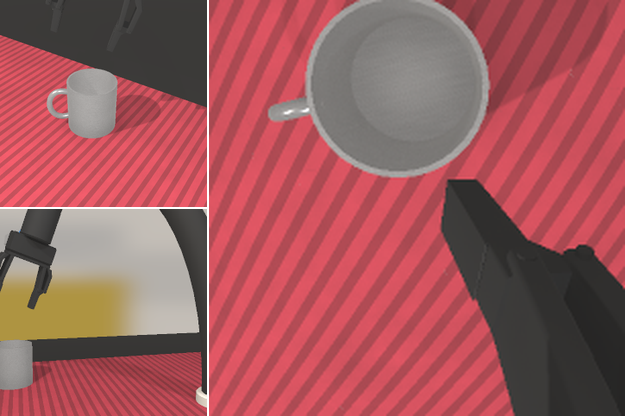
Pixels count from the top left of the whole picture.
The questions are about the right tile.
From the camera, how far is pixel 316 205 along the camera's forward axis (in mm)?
332

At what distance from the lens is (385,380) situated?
1.228 feet

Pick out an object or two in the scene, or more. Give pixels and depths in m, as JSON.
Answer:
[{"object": "mug", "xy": [393, 86], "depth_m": 0.298}]

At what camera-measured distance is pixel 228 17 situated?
0.294 m

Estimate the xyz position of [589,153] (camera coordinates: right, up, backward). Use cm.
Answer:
(12.0, 3.5, -30.4)

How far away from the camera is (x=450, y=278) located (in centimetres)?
34.0

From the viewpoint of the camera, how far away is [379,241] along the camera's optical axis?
336mm

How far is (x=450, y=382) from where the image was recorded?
36.9cm

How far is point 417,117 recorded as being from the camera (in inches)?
11.92

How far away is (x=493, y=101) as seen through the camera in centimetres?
29.9
